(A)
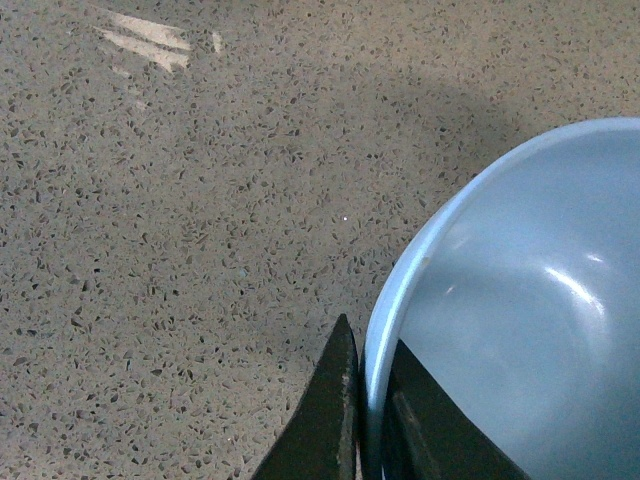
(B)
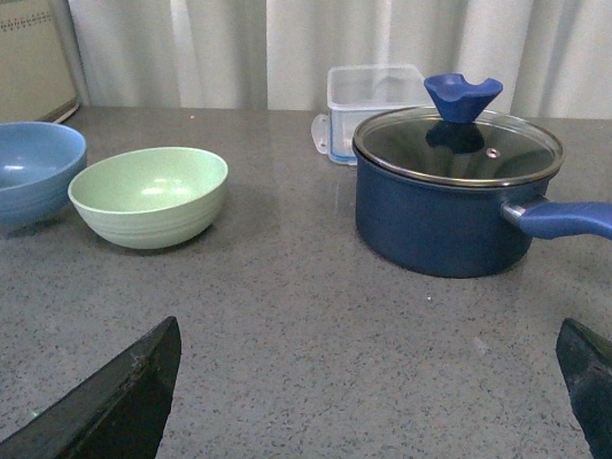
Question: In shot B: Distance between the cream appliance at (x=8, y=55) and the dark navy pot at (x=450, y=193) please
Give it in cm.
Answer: 61.6 cm.

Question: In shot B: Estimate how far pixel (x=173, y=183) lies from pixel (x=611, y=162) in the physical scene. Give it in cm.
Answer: 53.1 cm.

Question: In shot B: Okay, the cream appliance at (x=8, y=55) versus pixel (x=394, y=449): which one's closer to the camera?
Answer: Pixel (x=394, y=449).

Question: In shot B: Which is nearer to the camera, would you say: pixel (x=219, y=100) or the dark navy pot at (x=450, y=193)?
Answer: The dark navy pot at (x=450, y=193).

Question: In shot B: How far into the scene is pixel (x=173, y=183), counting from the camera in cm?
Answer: 47.6 cm.

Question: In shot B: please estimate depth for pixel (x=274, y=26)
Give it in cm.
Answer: 68.2 cm.

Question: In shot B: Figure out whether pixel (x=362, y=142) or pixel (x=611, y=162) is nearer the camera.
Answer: Pixel (x=362, y=142).

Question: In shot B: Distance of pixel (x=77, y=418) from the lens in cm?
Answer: 7.0 cm.

